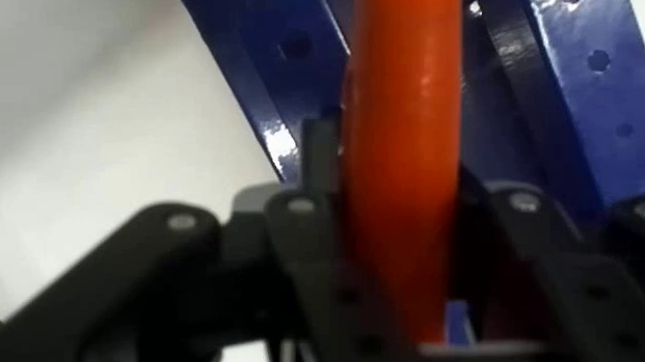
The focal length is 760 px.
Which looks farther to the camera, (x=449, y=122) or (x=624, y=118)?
(x=624, y=118)

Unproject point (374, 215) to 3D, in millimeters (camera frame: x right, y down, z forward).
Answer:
(9, 6, 137)

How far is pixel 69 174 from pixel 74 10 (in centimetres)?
6.2

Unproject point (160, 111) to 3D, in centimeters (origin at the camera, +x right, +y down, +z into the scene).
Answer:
(-6.1, -2.6, 28.0)

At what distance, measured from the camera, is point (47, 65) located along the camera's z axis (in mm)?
271

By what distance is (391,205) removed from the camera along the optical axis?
0.136 meters

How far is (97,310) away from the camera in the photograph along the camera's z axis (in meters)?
0.097

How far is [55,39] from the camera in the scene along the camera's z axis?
0.269 m

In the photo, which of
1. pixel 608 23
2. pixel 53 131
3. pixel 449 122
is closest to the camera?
pixel 449 122

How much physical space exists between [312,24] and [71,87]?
0.105m

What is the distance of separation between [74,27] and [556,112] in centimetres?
16.7

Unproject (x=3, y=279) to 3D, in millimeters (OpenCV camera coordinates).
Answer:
(-126, 39, 292)

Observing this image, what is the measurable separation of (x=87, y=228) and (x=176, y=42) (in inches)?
3.19

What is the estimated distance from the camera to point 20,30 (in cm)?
26.6

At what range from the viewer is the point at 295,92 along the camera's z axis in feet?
0.741

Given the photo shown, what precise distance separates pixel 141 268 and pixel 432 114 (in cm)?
5.9

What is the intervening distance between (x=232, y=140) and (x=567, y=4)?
12.7cm

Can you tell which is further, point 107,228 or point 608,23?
point 107,228

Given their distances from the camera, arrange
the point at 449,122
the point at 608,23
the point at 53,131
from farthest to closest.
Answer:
1. the point at 53,131
2. the point at 608,23
3. the point at 449,122

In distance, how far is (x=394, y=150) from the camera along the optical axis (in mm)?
136

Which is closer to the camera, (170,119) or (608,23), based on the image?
(608,23)

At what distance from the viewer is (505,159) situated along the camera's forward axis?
10.93 inches

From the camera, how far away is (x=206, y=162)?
0.288 m
